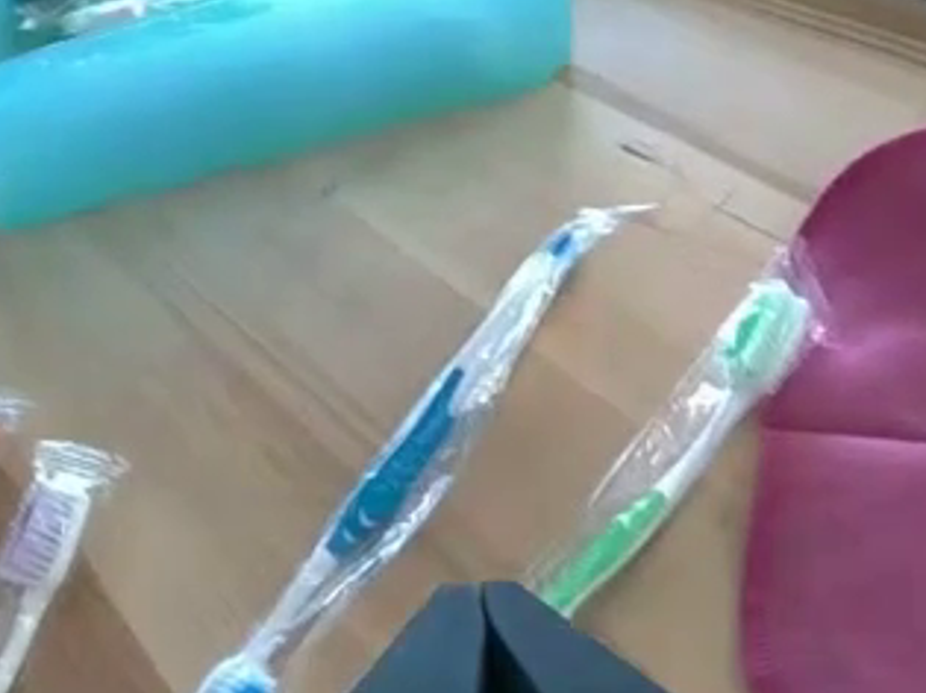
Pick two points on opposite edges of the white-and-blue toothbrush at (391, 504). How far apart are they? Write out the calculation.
Actual size ~ 1.9 cm
Edge pixels: (362, 482), (418, 525)
Size in pixels = sqrt((418 - 362)**2 + (525 - 482)**2) = 71 px
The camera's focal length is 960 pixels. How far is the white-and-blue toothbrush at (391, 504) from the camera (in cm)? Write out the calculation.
Distance = focal length * actual size / size in pixels = 960 * 1.9 / 71 = 25.7 cm
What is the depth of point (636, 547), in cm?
22.3
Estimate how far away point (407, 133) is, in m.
0.341
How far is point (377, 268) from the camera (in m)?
0.306
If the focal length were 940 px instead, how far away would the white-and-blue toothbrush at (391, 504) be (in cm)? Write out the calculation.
Distance = focal length * actual size / size in pixels = 940 * 1.9 / 71 = 25.2 cm
